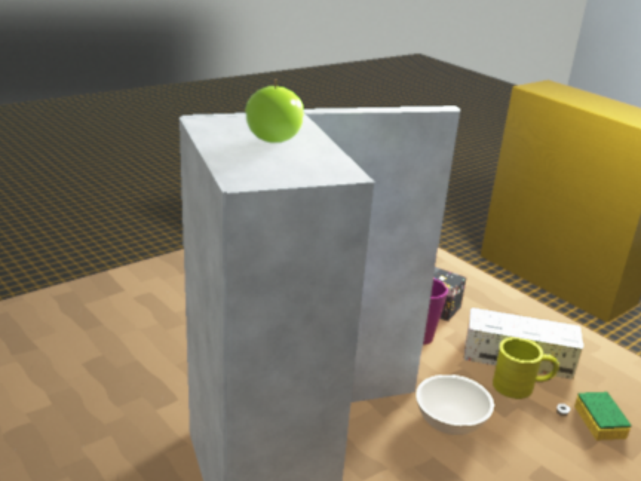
Question: From the camera, how far is the bowl located at <454, 404>? Measure in cm. A rough figure will do.
Answer: 121 centimetres

Question: the depth at the sponge located at <603, 416>? Measure in cm. A rough figure will do.
Answer: 117 centimetres

Question: What's the depth of the box located at <537, 333> in this frame? Measure in cm. A rough figure will do.
Answer: 130 centimetres

Question: How far away from the viewer does point <606, 389> sit? Measure in cm. A rough figure will do.
Answer: 128 centimetres

Question: Determine the distance from the mug located at <520, 373> to the box located at <537, 333>. Measure in cm. A rough figure will do.
Answer: 12 centimetres

Question: What's the depth of point <362, 165> in this frame? Measure in cm. A rough figure will do.
Answer: 101 centimetres

Question: Is the mug located at <520, 373> more in the foreground than point <199, 168>?
Answer: No

Question: Is point <315, 465> nearer to the camera than point <481, 354>, or the other way round?
Answer: Point <315, 465>

